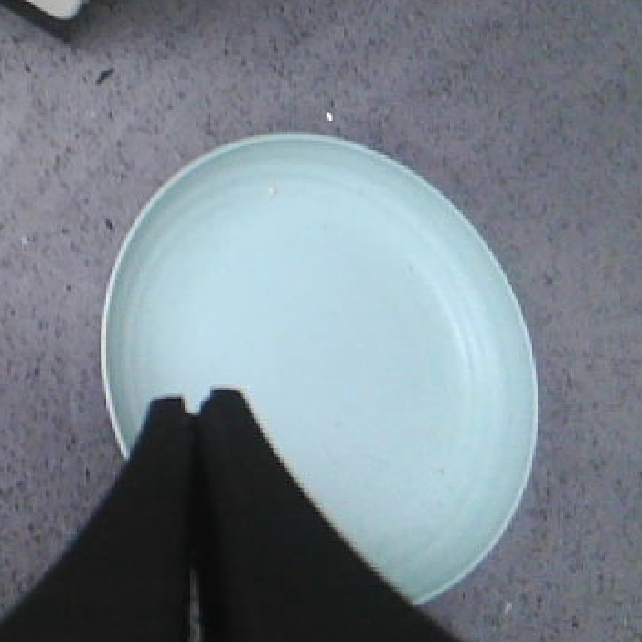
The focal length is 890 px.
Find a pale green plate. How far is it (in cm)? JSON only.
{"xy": [295, 273], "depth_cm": 40.8}
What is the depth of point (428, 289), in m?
0.430
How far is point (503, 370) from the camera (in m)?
0.416
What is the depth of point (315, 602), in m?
0.069
